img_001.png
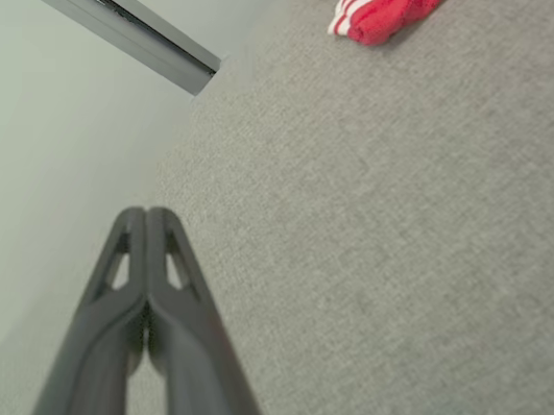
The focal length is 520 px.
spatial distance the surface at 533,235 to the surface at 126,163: 0.654 m
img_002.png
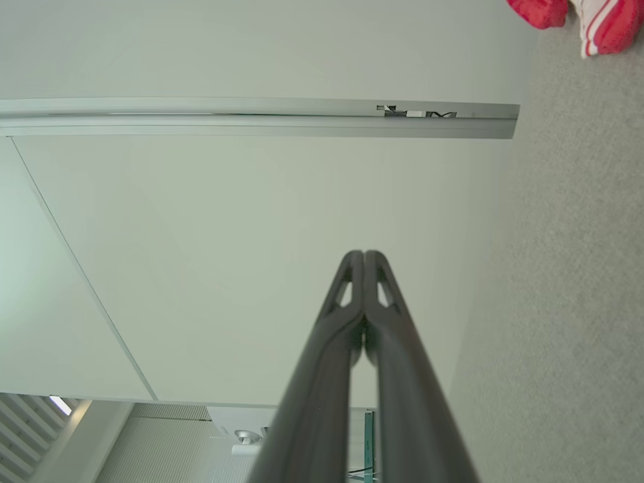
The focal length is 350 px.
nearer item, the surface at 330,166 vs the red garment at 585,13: the red garment at 585,13
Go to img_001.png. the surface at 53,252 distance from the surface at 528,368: 0.799 m
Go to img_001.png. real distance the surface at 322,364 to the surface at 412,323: 0.036 m
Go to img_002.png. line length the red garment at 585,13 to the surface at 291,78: 0.494 m
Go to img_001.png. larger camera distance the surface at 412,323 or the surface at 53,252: the surface at 53,252
